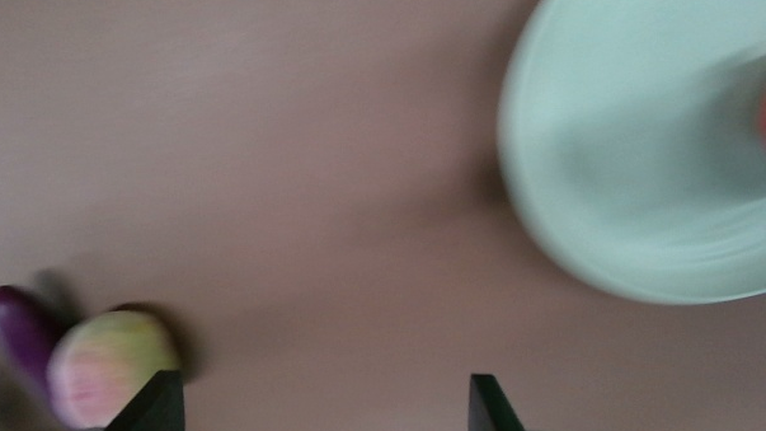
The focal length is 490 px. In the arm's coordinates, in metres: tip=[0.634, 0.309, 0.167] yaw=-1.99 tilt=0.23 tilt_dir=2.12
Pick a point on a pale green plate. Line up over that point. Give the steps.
Pale green plate: pixel (634, 153)
Where the gripper would land: (377, 220)
Gap right in the picture ≈ 0.150 m
Gap up in the picture ≈ 0.049 m
Picture right, in the arm's axes = (cos(yaw), sin(yaw)) = (cos(-1.99), sin(-1.99)) = (-0.407, -0.913)
Picture up, in the arm's axes = (-sin(yaw), cos(yaw)) = (0.913, -0.407)
Move = gap right · picture right + gap up · picture up = 0.150 · (-0.407, -0.913) + 0.049 · (0.913, -0.407) = (-0.016, -0.157) m
Goal = tip + move = (0.634, 0.309) + (-0.016, -0.157) = (0.618, 0.152) m
Distance to move = √((-0.016)² + (-0.157)²) = 0.158 m
Already lined up (within 0.02 m)? 0.158 ≥ 0.02, so no
